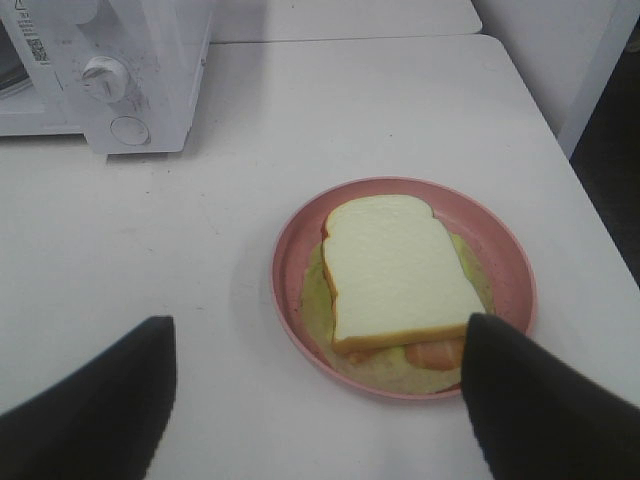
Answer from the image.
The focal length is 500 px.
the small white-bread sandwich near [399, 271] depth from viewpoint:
15 inches
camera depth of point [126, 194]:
20 inches
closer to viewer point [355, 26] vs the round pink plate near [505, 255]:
the round pink plate near [505, 255]
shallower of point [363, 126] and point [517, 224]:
point [517, 224]
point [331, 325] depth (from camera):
15 inches
